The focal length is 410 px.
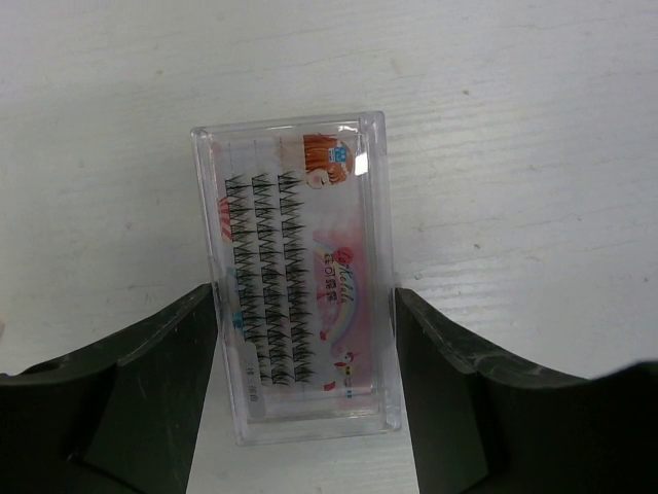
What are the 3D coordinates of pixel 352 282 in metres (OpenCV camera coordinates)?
(0.011, 0.012, 0.149)

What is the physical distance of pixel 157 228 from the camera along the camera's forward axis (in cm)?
14.8

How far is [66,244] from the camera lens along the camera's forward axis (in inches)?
5.85

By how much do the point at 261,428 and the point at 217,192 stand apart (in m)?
0.10

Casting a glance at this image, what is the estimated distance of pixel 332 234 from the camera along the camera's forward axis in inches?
5.73

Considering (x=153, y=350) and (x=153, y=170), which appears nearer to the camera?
(x=153, y=350)

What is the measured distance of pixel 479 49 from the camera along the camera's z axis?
0.14m

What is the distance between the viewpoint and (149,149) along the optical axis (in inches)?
5.60

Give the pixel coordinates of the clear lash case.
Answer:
[293, 206]

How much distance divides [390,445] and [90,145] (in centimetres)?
16.2

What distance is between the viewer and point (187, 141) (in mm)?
142

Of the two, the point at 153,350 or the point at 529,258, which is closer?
the point at 153,350

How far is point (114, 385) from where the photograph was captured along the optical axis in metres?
0.07

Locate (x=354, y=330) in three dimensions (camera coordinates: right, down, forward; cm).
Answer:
(1.2, 3.0, 15.2)

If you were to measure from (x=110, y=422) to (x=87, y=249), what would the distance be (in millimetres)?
97

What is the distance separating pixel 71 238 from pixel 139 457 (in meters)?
0.10

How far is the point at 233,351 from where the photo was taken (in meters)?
0.15
